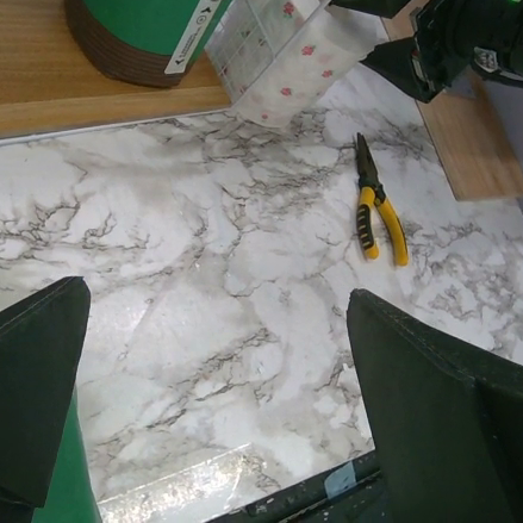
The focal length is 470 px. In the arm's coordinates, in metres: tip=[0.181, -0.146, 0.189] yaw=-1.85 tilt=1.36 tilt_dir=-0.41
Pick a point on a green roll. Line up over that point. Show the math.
Green roll: at (148, 7)
Spot straight below the gripper: (63, 380)
Gap right in the picture: about -0.004 m
Gap up in the picture: about 0.233 m
Picture right, in the arm's axes = (cos(yaw), sin(yaw)) = (cos(-1.85), sin(-1.85)) = (-0.276, -0.961)
Picture up, in the arm's axes = (-sin(yaw), cos(yaw)) = (0.961, -0.276)
Move = gap right * picture right + gap up * picture up = -0.004 * (-0.276, -0.961) + 0.233 * (0.961, -0.276) = (0.225, -0.060) m
Goal = tip + move = (0.181, -0.146) + (0.225, -0.060) = (0.406, -0.206) m
Distance to move = sqrt(0.225^2 + (-0.060)^2) = 0.233 m
Lined up before the move (within 0.02 m)? 0.233 >= 0.02, so no
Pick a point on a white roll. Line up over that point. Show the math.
White roll: at (336, 39)
Spot straight below the gripper: (63, 380)
Gap right in the picture: about 0.144 m
Gap up in the picture: about 0.264 m
Picture right, in the arm's axes = (cos(yaw), sin(yaw)) = (cos(-1.85), sin(-1.85)) = (-0.276, -0.961)
Picture up, in the arm's axes = (-sin(yaw), cos(yaw)) = (0.961, -0.276)
Move = gap right * picture right + gap up * picture up = 0.144 * (-0.276, -0.961) + 0.264 * (0.961, -0.276) = (0.214, -0.211) m
Goal = tip + move = (0.181, -0.146) + (0.214, -0.211) = (0.395, -0.357) m
Distance to move = sqrt(0.214^2 + (-0.211)^2) = 0.301 m
Lined up before the move (within 0.02 m)? 0.301 >= 0.02, so no
